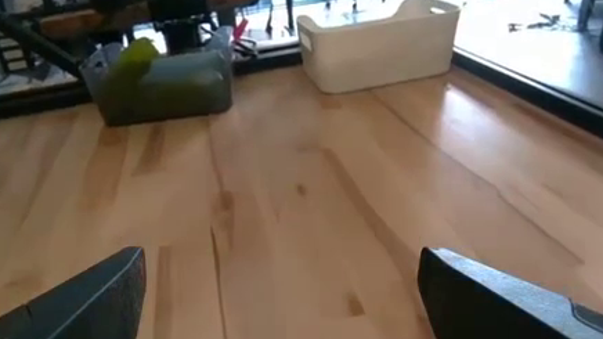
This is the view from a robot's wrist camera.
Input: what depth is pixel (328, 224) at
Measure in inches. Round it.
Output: 14 inches.
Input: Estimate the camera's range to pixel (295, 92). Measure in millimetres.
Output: 632 millimetres.
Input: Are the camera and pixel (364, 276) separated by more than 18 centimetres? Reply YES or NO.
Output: YES.
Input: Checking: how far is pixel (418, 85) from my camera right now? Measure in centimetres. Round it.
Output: 61 centimetres.
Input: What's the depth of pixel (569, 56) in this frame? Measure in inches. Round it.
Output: 129 inches.
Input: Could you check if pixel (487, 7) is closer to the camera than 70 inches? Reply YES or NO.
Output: NO.
